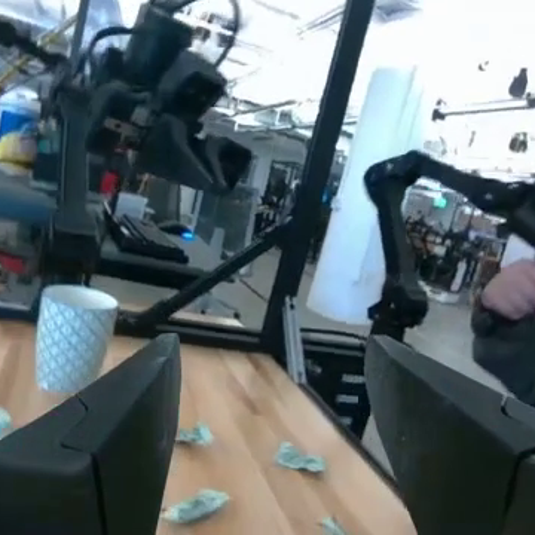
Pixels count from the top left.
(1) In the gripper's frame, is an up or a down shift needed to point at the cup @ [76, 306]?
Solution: down
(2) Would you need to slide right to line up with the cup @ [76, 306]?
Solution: nope
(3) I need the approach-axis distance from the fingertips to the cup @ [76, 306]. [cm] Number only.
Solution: 34.9
